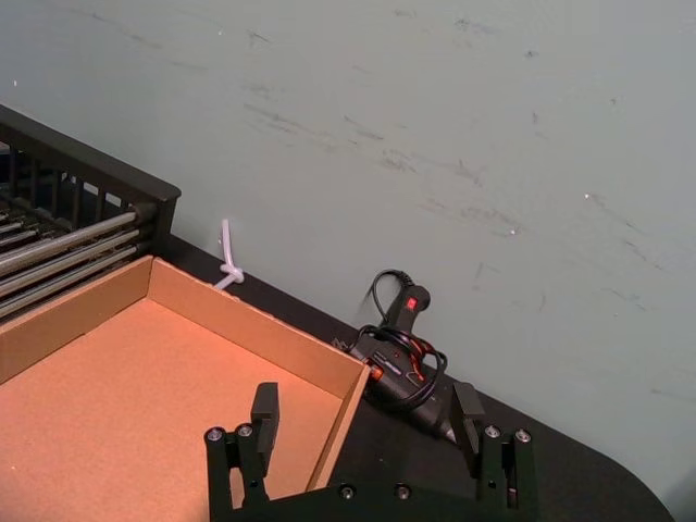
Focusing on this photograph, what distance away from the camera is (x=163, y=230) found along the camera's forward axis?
1.154ft

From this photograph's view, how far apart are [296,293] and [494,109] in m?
0.26

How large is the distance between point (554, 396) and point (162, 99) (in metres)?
0.48

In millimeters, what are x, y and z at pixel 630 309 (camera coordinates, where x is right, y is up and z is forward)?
(240, -36, 364)

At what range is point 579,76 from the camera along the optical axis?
0.32 meters

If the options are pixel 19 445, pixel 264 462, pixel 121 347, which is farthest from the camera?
pixel 121 347

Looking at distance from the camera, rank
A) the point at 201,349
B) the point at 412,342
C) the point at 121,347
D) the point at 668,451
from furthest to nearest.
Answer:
the point at 668,451
the point at 412,342
the point at 201,349
the point at 121,347

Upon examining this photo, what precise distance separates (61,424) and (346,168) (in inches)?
11.23

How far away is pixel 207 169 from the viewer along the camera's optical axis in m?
0.43

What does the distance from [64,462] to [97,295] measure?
116 mm

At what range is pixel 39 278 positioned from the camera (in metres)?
0.26

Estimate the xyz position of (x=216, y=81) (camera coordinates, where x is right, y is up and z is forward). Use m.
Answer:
(-0.125, 0.174, 0.398)

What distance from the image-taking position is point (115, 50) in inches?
16.43

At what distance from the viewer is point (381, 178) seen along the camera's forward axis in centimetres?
38.7

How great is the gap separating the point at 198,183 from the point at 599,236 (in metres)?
0.38

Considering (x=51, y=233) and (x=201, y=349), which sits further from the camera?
(x=51, y=233)

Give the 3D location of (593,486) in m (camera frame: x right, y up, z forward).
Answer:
(0.205, -0.185, 0.357)

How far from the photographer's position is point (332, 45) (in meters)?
0.36

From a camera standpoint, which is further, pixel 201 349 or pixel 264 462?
pixel 201 349

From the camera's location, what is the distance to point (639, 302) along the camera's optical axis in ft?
1.18

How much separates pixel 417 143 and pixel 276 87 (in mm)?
136

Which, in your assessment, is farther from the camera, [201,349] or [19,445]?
[201,349]

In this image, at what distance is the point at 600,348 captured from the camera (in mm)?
383
